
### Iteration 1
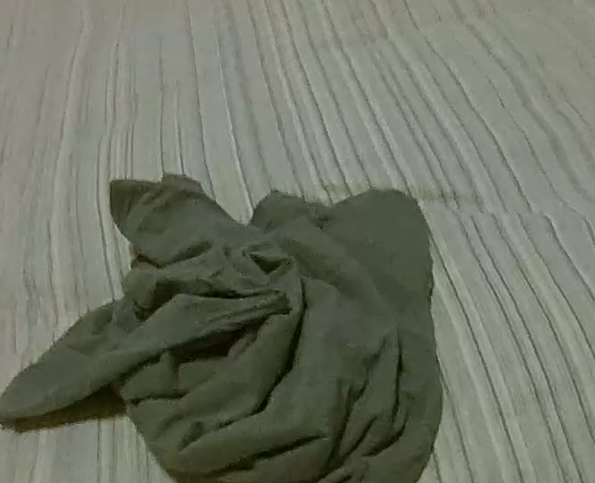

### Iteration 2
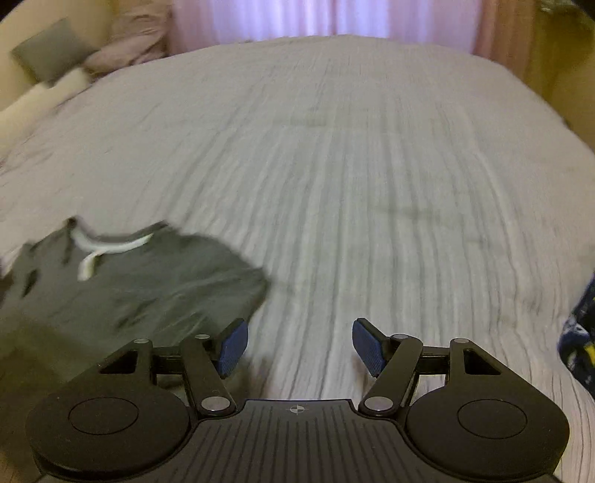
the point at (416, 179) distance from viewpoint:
22.3 cm
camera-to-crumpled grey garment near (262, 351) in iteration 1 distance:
42.5 cm
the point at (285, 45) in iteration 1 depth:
71.4 cm
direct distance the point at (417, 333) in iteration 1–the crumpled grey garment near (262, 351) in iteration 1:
10.4 cm
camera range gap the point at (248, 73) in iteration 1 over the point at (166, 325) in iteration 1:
24.0 cm
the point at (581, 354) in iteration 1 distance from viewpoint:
40.1 cm
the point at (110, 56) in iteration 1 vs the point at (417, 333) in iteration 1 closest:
the point at (417, 333) in iteration 1
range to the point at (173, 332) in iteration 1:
44.9 cm
